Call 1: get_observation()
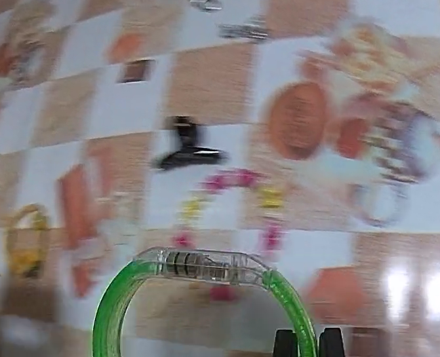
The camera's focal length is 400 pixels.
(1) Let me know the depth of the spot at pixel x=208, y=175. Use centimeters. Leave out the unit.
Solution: 24.5
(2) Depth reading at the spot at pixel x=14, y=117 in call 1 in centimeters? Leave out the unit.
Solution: 34.1
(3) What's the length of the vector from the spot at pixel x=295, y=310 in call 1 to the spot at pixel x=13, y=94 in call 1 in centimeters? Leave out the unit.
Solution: 35.2
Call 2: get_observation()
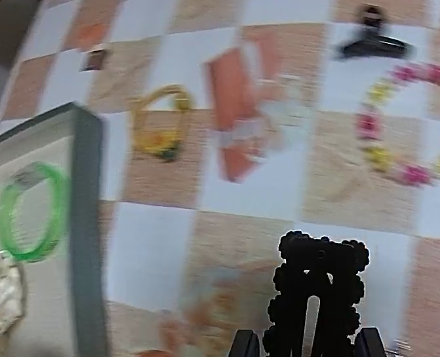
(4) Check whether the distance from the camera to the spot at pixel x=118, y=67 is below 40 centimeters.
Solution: yes
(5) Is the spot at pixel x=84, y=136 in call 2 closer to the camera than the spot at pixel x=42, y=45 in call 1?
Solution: yes
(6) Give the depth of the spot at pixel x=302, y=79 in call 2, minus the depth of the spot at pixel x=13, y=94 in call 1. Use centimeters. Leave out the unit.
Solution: -11.3
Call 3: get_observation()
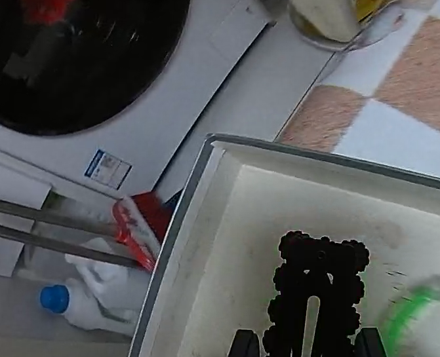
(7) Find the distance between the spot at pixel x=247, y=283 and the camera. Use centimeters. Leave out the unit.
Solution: 19.7
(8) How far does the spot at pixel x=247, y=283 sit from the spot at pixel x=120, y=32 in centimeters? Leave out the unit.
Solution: 67.9
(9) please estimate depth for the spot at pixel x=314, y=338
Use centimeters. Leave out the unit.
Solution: 11.0
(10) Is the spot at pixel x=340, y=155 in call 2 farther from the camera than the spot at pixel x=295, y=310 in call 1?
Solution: yes
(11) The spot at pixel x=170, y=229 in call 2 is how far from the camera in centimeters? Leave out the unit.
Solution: 25.2
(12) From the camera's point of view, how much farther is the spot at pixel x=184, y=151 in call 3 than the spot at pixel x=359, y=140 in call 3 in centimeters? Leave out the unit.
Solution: 84.5
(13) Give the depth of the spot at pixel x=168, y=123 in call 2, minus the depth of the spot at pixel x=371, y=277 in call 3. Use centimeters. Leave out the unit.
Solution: 11.1
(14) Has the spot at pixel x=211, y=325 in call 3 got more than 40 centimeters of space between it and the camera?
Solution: no
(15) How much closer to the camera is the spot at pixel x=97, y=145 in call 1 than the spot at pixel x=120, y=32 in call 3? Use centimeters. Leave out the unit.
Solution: 45.6
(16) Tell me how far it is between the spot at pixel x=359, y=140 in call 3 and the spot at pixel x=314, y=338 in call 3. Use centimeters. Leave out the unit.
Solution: 11.5
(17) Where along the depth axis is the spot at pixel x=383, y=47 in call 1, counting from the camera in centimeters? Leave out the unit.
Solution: 23.6
